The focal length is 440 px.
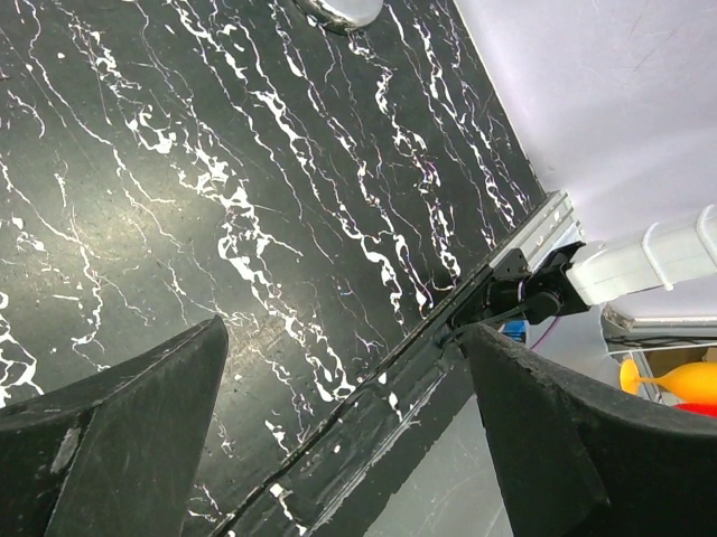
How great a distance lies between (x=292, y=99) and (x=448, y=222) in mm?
264

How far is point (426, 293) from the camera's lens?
1.861 feet

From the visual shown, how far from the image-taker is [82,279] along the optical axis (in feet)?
1.156

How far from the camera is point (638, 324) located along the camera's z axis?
0.817 metres

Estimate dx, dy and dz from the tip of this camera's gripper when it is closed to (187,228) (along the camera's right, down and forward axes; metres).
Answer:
(-0.149, -0.058, 0.256)

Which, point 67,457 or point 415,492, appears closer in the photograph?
point 67,457

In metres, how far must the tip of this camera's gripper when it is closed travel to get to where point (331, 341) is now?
0.335

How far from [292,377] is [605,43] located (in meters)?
0.622

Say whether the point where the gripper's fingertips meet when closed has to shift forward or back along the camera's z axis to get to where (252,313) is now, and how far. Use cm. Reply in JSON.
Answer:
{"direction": "forward", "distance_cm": 28.2}

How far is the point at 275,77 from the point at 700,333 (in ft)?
2.606

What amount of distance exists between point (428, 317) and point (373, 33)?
37.7cm

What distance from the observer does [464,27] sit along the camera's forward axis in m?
0.684

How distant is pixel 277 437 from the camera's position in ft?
1.413

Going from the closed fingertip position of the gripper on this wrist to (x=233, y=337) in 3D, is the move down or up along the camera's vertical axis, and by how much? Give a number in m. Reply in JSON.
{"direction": "down", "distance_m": 0.044}

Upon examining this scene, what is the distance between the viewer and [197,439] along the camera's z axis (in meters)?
0.122

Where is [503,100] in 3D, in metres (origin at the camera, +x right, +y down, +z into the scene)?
(0.252, -0.283, 0.720)

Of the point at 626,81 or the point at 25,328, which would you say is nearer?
the point at 25,328

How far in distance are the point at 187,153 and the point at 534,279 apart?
41.9 cm

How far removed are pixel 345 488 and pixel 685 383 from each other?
686 mm

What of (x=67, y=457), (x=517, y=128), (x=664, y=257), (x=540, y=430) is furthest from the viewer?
(x=517, y=128)

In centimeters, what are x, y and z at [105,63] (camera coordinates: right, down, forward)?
(-21.5, -18.3, 38.1)

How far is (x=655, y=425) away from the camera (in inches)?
2.49

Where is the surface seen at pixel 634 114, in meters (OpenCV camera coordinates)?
(0.417, -0.231, 0.637)

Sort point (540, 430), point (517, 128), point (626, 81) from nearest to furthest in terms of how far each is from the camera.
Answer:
point (540, 430) → point (626, 81) → point (517, 128)

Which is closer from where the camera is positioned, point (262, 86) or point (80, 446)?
point (80, 446)

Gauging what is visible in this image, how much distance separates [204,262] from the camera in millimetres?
410

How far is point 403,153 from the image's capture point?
0.575 meters
